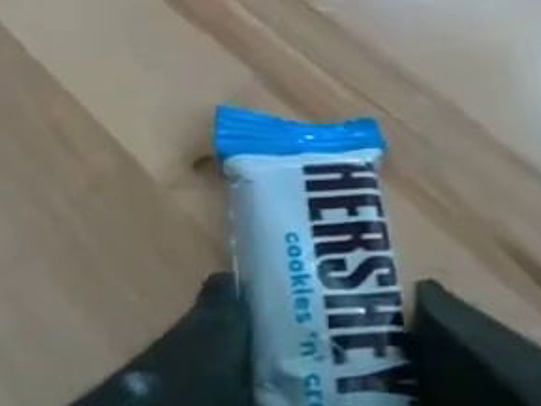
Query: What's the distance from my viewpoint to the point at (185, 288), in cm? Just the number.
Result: 10.2
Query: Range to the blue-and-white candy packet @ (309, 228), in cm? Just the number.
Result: 9.6
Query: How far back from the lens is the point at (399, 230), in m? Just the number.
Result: 0.108
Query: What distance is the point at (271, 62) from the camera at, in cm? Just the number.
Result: 12.3
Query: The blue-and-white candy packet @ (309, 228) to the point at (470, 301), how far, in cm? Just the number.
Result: 3.1
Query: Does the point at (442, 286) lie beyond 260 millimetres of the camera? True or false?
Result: False
